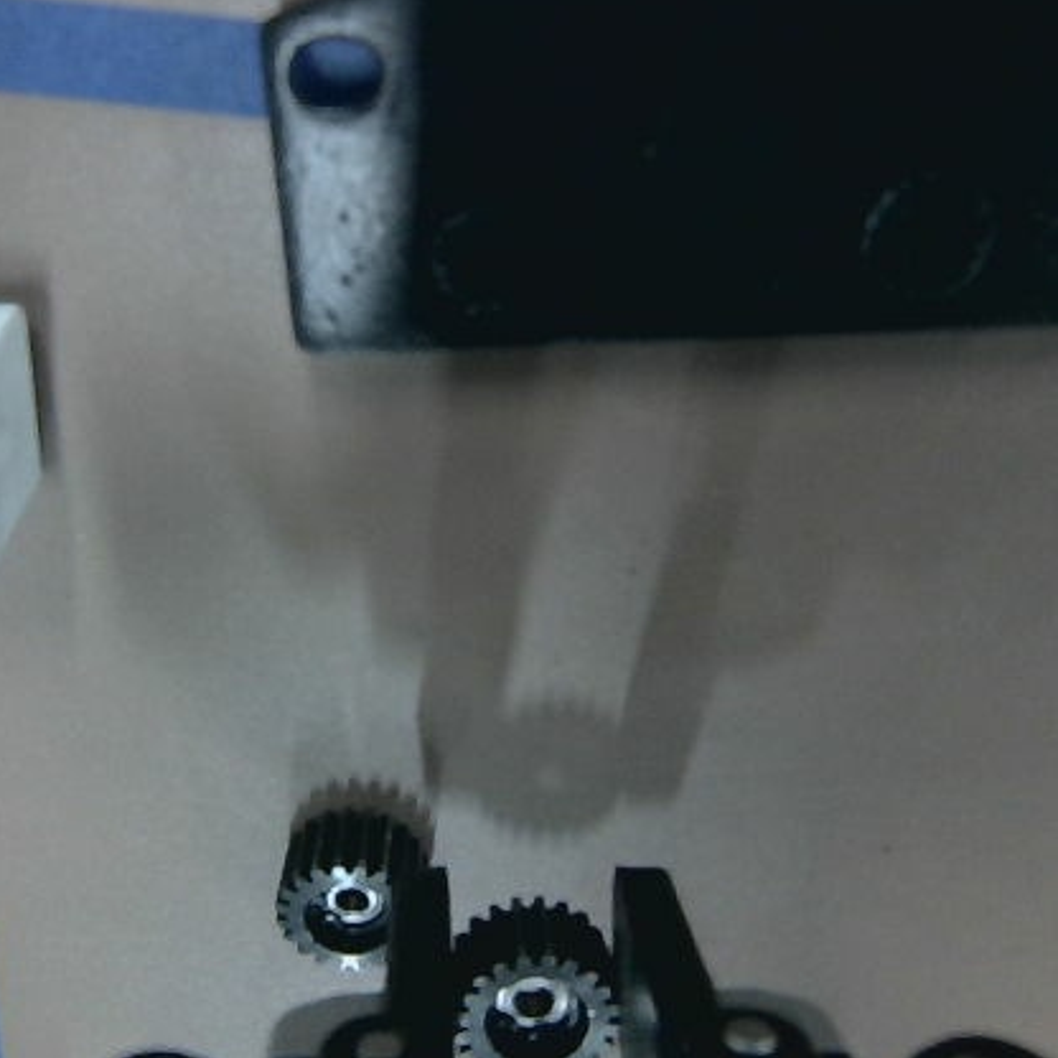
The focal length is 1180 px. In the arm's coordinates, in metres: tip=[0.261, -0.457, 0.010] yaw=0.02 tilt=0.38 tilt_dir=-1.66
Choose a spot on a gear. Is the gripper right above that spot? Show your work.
Gear: pixel (527, 1018)
Where the gripper would land: (530, 940)
Offset right in the image ≈ -0.001 m
Offset up in the image ≈ 0.000 m
Image right, in the arm's axes = (cos(yaw), sin(yaw)) = (cos(0.02), sin(0.02)) = (1.000, 0.020)
Image up, in the arm's axes = (-sin(yaw), cos(yaw)) = (-0.020, 1.000)
Move = offset right × image right + offset up × image up = -0.001 × (1.000, 0.020) + 0.000 × (-0.020, 1.000) = (-0.001, 0.000) m
Goal = tip + move = (0.261, -0.457) + (-0.001, 0.000) = (0.260, -0.457) m
Length of the move = √((-0.001)² + 0.000²) = 0.001 m
Lined up (within 0.02 m)? 0.001 < 0.02, so yes
